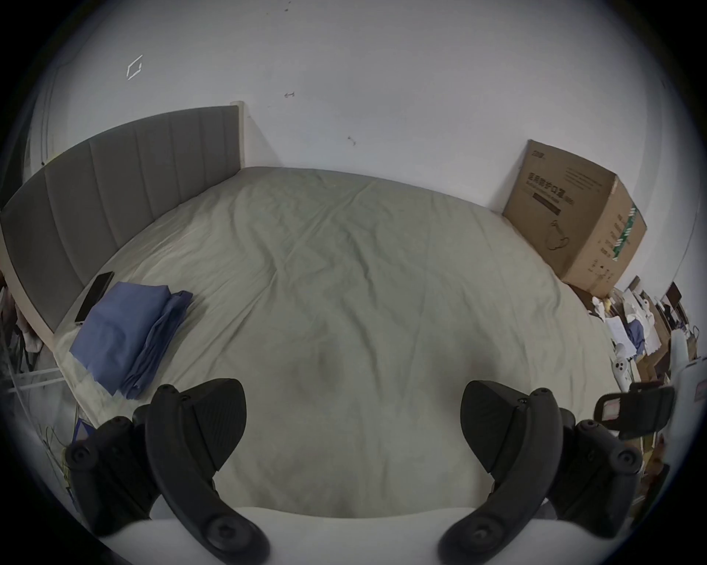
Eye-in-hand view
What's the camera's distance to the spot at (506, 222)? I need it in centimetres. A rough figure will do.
Approximately 87 centimetres
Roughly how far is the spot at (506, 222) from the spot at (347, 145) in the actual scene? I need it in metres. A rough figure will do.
Approximately 0.90 metres
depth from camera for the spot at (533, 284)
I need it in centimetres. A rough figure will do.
Approximately 47 centimetres
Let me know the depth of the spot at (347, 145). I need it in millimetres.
Approximately 880 millimetres
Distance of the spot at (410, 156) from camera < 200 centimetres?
Yes
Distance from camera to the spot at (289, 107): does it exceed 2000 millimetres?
No
